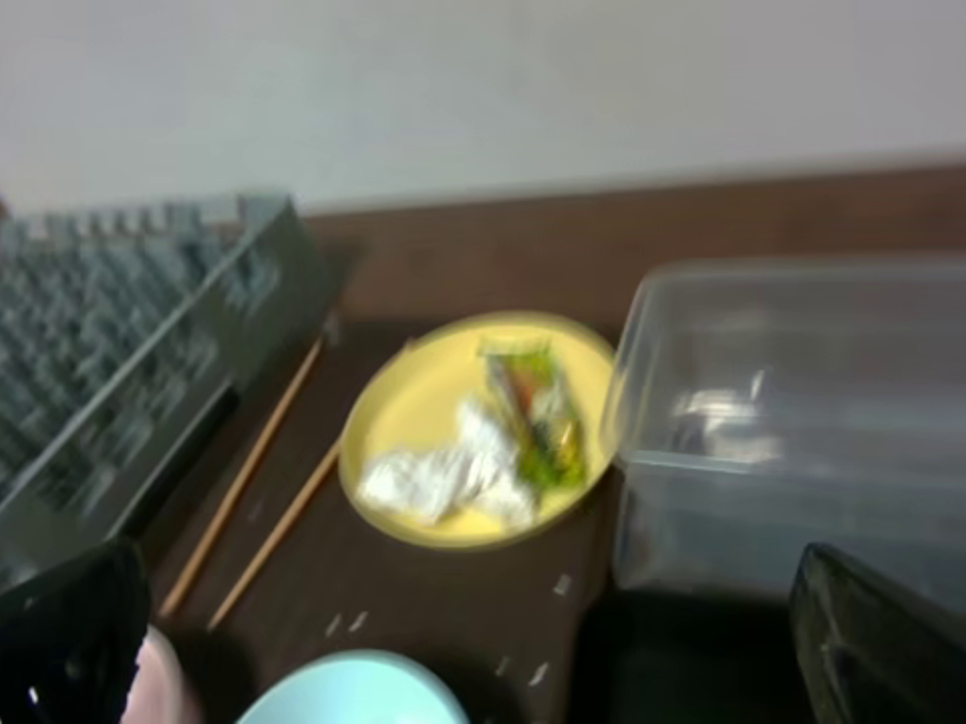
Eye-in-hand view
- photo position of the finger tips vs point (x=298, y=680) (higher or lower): Higher.
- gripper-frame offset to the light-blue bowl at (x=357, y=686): 0.048 m to the left, 0.185 m down and 0.133 m forward.
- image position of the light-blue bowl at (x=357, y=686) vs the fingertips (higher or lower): Lower.
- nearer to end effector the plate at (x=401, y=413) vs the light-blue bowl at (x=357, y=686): The light-blue bowl.
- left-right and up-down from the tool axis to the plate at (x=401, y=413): 0.044 m to the left and 0.154 m down.
